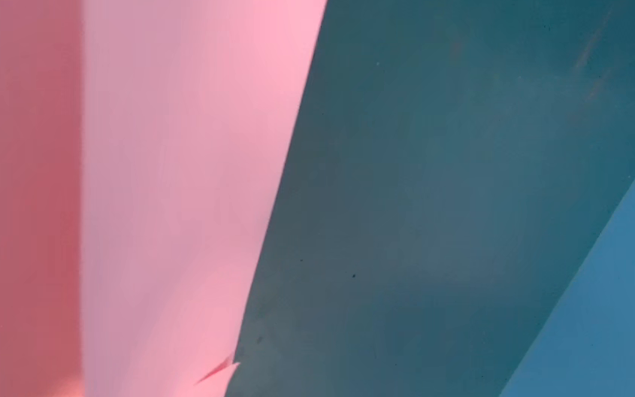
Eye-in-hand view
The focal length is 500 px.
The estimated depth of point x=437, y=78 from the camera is 19.9 cm.
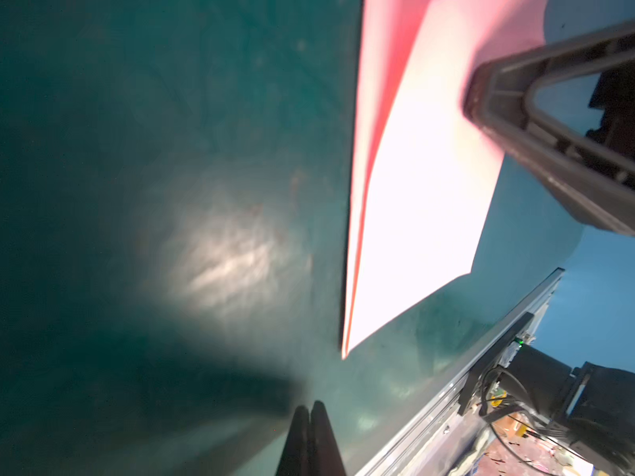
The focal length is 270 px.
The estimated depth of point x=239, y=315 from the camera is 6.2 cm.
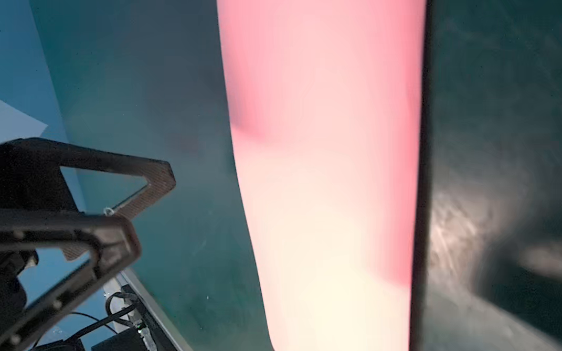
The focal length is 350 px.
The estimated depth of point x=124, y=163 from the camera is 20.1 cm.
